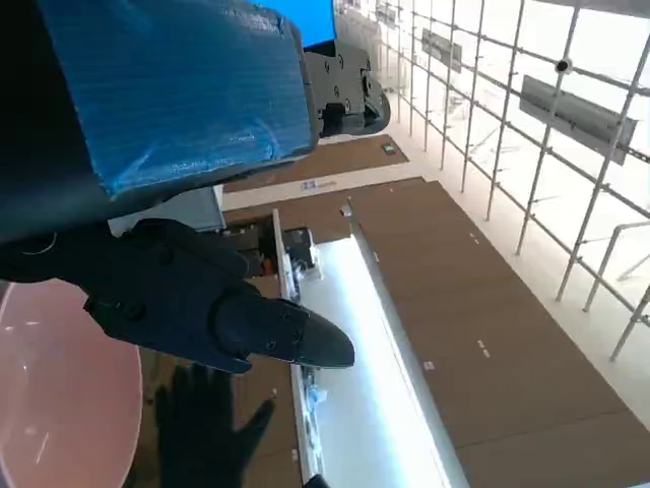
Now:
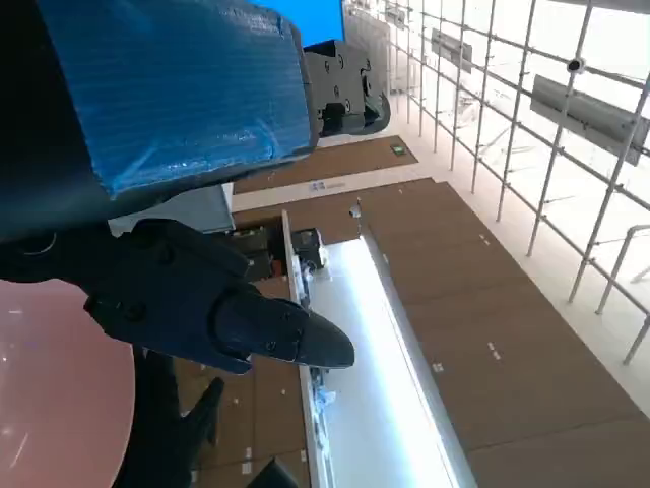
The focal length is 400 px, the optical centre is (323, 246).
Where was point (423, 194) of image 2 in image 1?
[413, 193]
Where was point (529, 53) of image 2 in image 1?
[518, 53]
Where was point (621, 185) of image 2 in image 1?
[607, 184]
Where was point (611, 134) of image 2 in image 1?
[598, 134]
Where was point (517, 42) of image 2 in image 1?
[506, 42]
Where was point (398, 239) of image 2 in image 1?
[389, 238]
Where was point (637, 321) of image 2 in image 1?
[623, 318]
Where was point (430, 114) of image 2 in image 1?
[420, 113]
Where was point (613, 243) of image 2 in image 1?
[600, 241]
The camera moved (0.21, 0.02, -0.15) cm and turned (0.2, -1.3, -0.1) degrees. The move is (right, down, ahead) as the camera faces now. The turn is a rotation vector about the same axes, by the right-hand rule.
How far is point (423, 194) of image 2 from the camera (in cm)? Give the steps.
In image 1: (413, 193)
Lens distortion: small
Corrected for the turn = (413, 193) rotated by (-0.2, 1.3, 0.1) degrees = (423, 194)
Shift in x = 423 − 423 = 0 px, too small to triangulate
Estimated depth ≈ 355.2 cm
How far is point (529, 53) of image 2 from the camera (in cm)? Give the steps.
In image 1: (518, 53)
Lens distortion: small
Corrected for the turn = (518, 53) rotated by (-0.2, 1.3, 0.1) degrees = (529, 53)
Shift in x = 529 − 529 = 0 px, too small to triangulate
Estimated depth ≈ 303.5 cm
